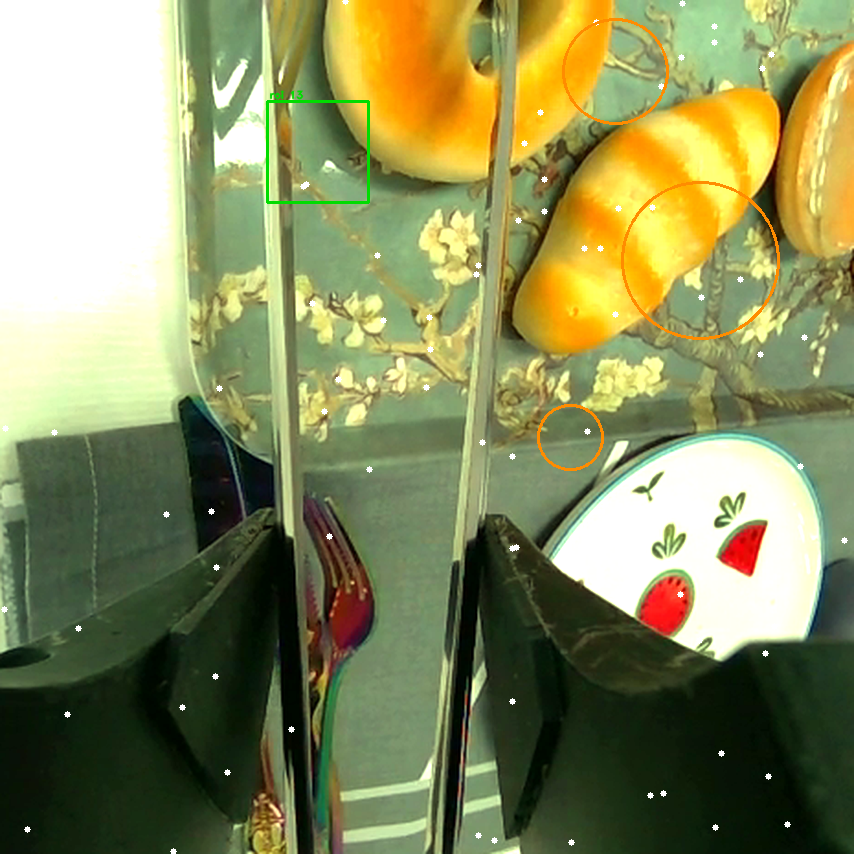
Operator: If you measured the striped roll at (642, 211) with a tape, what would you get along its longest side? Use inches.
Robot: 5.1
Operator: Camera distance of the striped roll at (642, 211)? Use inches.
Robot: 9.7
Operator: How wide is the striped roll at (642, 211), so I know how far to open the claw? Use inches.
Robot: 2.3
